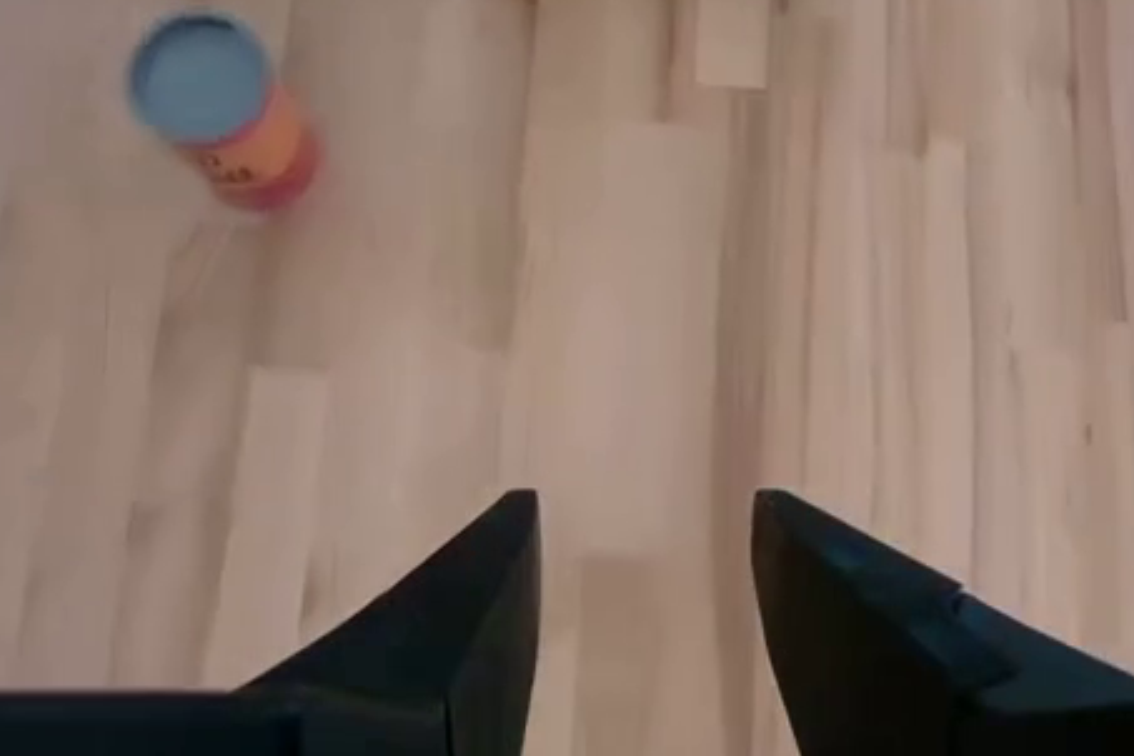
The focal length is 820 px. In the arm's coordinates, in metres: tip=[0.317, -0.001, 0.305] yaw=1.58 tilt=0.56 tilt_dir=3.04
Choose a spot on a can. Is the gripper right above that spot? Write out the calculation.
Can: at (214, 98)
Spot straight below the gripper: (556, 541)
Offset right in the picture: about -0.161 m
Offset up in the picture: about 0.198 m
Picture right, in the arm's axes = (cos(yaw), sin(yaw)) = (cos(1.58), sin(1.58)) = (-0.009, 1.000)
Picture up, in the arm's axes = (-sin(yaw), cos(yaw)) = (-1.000, -0.009)
Move = offset right * picture right + offset up * picture up = -0.161 * (-0.009, 1.000) + 0.198 * (-1.000, -0.009) = (-0.197, -0.163) m
New position = tip + move = (0.317, -0.001) + (-0.197, -0.163) = (0.120, -0.164) m
Length of the move = sqrt((-0.197)^2 + (-0.163)^2) = 0.256 m
Lined up (within 0.02 m)? 0.256 >= 0.02, so no
